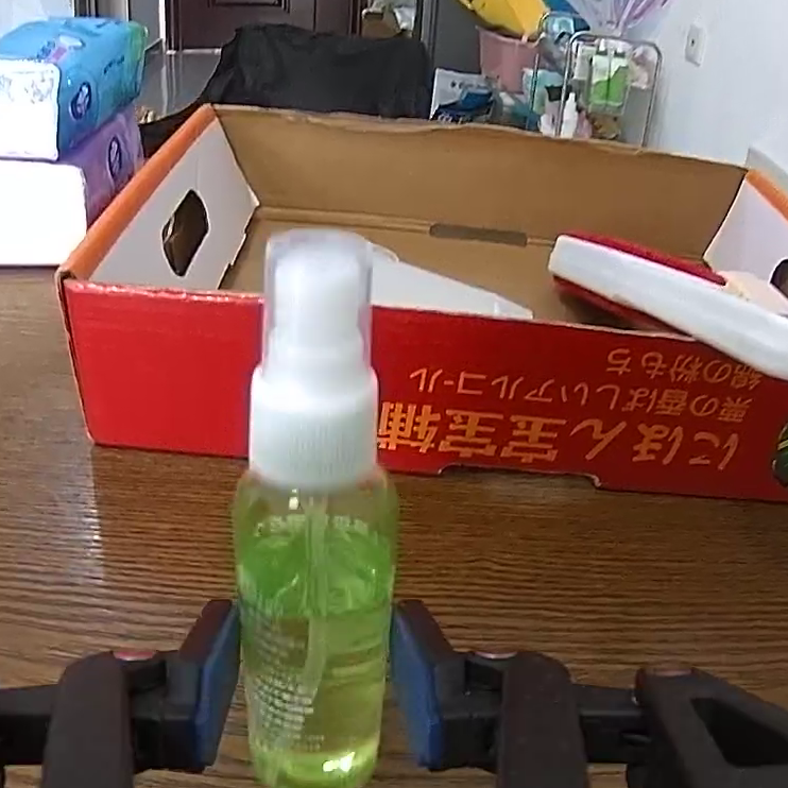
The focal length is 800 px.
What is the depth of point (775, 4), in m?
1.16
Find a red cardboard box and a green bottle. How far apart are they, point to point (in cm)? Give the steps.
Red cardboard box: pixel (442, 393), depth ≈ 25.8 cm
Green bottle: pixel (312, 509), depth ≈ 13.3 cm
Gap across the image ≈ 4.8 cm
Depth gap = 25.8 - 13.3 = 12.5 cm
Distance = √(gap across the image² + depth gap²) = √(4.8² + 12.5²) = 13.4 cm
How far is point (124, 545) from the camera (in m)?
0.25
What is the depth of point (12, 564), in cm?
24.3
